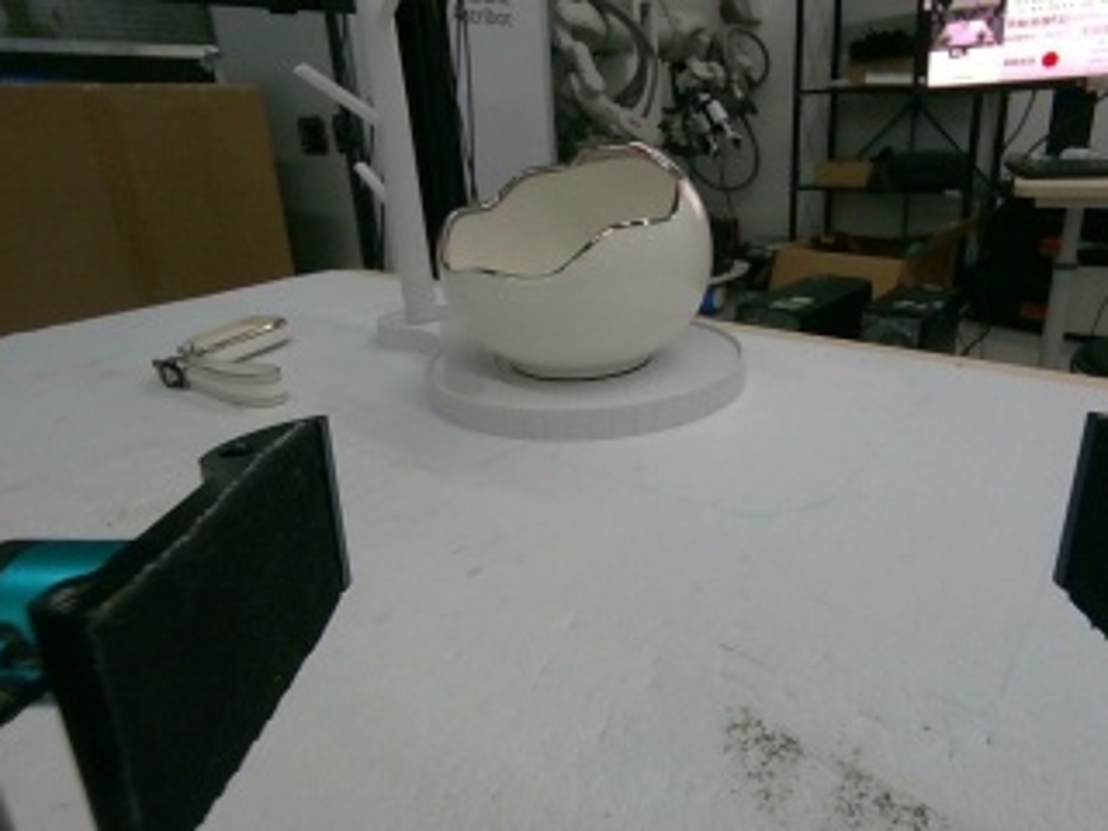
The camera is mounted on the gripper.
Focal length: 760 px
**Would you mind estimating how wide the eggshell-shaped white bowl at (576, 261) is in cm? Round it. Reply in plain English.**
Measured across, the eggshell-shaped white bowl at (576, 261) comes to 12 cm.

